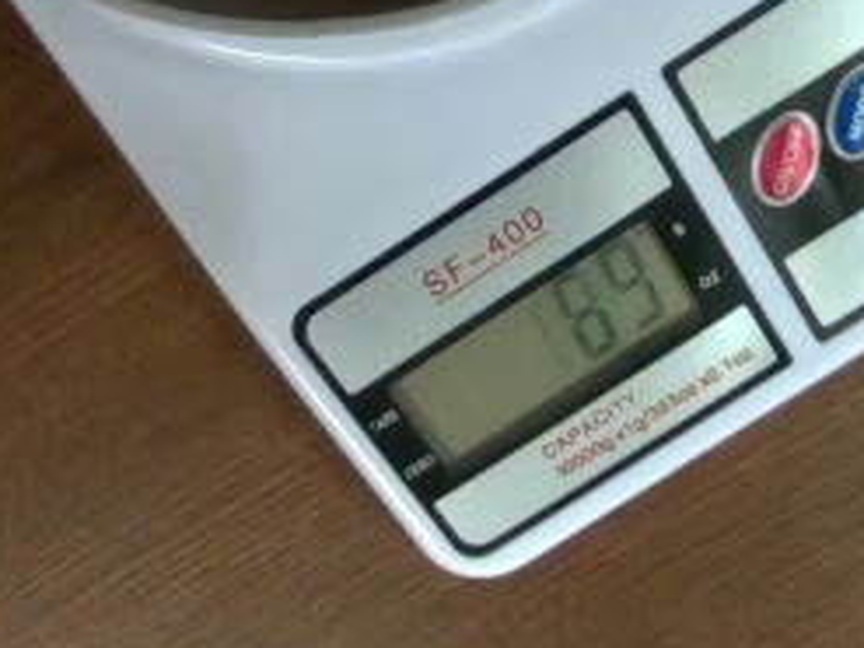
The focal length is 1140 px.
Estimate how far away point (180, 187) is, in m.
0.182
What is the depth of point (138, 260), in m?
0.209
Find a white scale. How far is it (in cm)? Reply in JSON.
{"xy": [578, 194], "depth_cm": 18.8}
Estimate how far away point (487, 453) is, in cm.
20.0
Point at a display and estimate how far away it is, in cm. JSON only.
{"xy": [606, 309], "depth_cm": 19.4}
